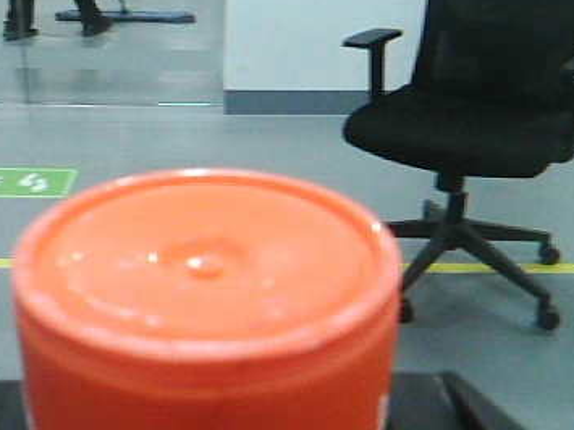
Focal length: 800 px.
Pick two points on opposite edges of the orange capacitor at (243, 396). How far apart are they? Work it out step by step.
Actual size ~ 3.9 cm
Edges: (25, 396), (387, 396)
Size in pixels = 387 - 25 = 362 px
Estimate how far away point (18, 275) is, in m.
0.087
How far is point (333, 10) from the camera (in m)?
3.416
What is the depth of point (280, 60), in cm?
349.5
